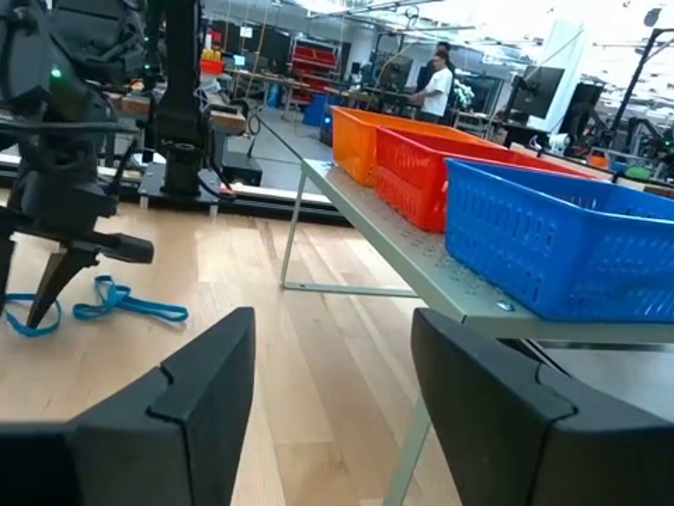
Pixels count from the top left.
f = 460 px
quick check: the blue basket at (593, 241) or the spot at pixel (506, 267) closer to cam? the blue basket at (593, 241)
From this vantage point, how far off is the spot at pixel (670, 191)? 3047 mm
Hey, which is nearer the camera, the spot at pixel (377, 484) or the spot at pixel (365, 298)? the spot at pixel (377, 484)
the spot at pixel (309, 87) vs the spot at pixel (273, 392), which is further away the spot at pixel (309, 87)
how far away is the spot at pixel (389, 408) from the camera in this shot 390 mm
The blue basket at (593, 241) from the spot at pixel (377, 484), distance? 213 mm
